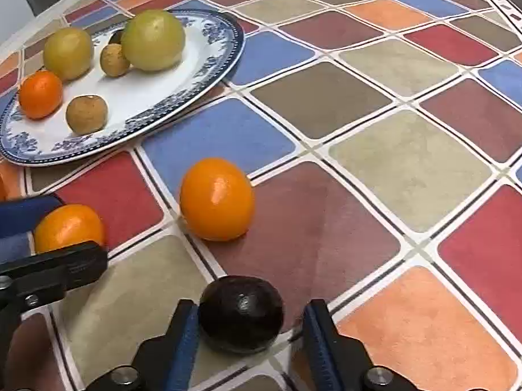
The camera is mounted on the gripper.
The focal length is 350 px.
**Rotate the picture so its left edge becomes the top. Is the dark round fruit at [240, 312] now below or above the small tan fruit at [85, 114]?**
Below.

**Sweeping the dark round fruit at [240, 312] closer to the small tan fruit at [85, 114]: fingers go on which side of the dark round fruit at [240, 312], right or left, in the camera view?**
Right.

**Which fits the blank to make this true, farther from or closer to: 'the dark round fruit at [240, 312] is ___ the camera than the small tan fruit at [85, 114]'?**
Closer to.

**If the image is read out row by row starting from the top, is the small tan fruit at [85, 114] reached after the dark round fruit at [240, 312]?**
No.

